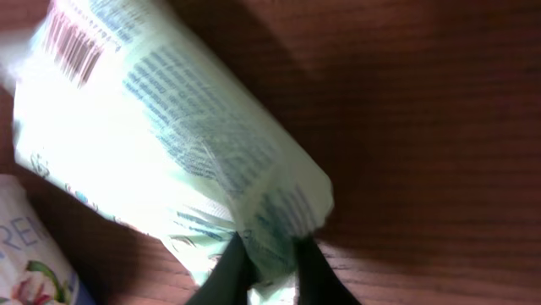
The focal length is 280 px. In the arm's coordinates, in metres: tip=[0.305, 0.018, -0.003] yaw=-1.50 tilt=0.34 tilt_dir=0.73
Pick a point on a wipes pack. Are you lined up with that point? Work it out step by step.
Wipes pack: pixel (145, 131)
Going straight down, the gripper lands at: (267, 252)
Offset right in the picture ~ -0.040 m
Offset up in the picture ~ 0.041 m
Picture right, in the arm's axes = (cos(yaw), sin(yaw)) = (cos(-1.50), sin(-1.50)) = (0.071, -0.997)
Picture up, in the arm's axes = (-sin(yaw), cos(yaw)) = (0.997, 0.071)
Move = offset right * picture right + offset up * picture up = -0.040 * (0.071, -0.997) + 0.041 * (0.997, 0.071) = (0.038, 0.043) m
Target = tip + move = (0.305, 0.018) + (0.038, 0.043) = (0.343, 0.061) m
Distance to move = sqrt(0.038**2 + 0.043**2) = 0.057 m
Lined up (within 0.02 m)? 0.057 >= 0.02, so no
